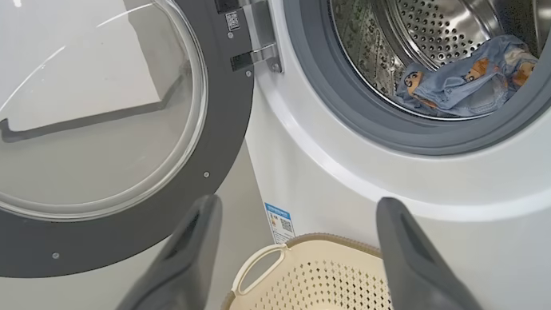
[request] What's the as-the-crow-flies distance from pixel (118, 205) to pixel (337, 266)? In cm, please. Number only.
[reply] 33.0
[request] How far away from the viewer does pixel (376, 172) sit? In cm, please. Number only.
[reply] 51.4
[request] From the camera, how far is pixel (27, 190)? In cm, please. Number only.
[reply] 41.2
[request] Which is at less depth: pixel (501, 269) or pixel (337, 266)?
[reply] pixel (501, 269)
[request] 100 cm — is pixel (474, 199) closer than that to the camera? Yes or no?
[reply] Yes
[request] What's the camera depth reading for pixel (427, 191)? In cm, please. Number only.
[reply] 47.1
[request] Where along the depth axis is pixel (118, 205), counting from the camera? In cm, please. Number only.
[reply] 47.0
